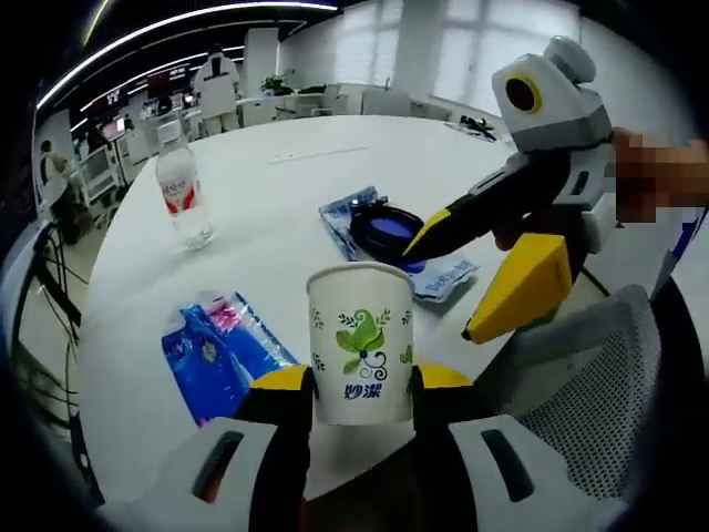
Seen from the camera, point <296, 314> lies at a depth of nine inches.
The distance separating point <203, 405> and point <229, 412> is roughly one inch.
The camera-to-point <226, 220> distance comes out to thirteen inches.
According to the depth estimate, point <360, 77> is one hundred sixteen inches from the camera.
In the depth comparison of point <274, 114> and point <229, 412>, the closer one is point <229, 412>.
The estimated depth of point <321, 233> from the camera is twelve inches.
